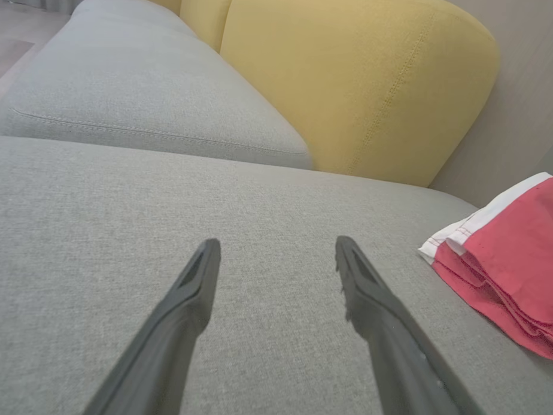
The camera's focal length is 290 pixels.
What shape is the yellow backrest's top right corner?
Rounded
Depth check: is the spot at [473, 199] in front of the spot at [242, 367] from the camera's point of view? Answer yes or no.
no
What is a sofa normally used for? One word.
Sitting
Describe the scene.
A gripper with two dark fingers is over a grey upholstered seat. A yellow cushioned backrest and another grey cushion are behind it. A folded red cloth with a white edge lies on the right.
